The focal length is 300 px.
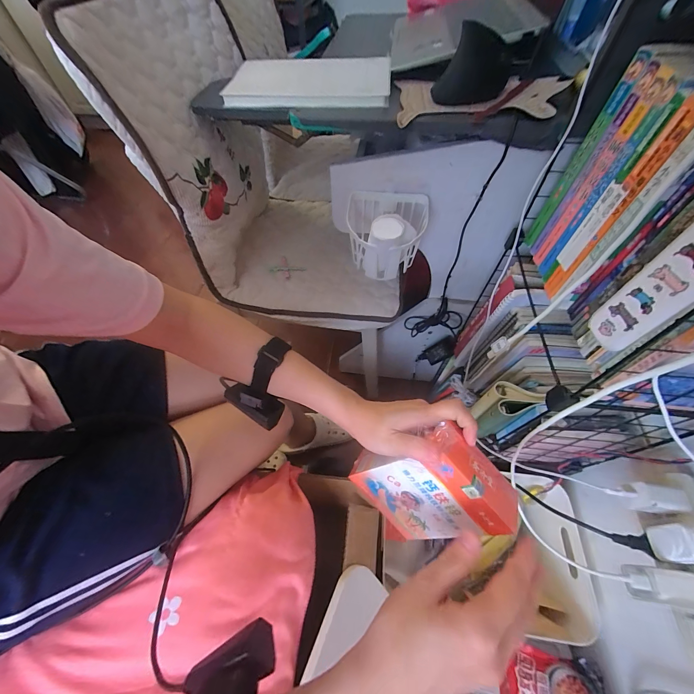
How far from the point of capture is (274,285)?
66.8cm

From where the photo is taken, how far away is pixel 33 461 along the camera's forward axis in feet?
1.087

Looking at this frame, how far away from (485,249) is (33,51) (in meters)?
2.752

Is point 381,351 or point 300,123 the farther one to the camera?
point 381,351

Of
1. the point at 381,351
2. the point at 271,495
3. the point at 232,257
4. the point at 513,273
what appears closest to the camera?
the point at 271,495

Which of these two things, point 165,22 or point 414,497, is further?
point 165,22

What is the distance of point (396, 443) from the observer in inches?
11.39

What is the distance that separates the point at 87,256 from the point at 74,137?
1.976m

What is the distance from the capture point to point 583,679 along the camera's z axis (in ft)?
1.461

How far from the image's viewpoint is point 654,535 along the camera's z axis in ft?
1.168

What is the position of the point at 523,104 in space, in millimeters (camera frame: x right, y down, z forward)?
(240, -330, 401)

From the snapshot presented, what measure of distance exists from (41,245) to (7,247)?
2.0cm

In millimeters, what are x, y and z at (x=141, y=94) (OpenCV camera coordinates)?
(-279, -342, 400)

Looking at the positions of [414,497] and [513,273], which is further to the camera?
[513,273]

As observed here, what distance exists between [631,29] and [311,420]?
2.900 feet

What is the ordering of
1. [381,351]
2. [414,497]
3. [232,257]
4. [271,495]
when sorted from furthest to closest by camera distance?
[381,351]
[232,257]
[271,495]
[414,497]

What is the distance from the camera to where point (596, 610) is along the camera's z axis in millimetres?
490

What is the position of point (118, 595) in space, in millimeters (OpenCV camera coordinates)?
(-280, 305, 362)

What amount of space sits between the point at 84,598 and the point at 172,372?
0.922ft

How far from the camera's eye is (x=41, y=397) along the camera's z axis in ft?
1.204

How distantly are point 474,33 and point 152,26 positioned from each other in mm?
469

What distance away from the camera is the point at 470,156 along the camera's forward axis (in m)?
0.458

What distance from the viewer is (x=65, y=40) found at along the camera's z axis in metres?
0.311
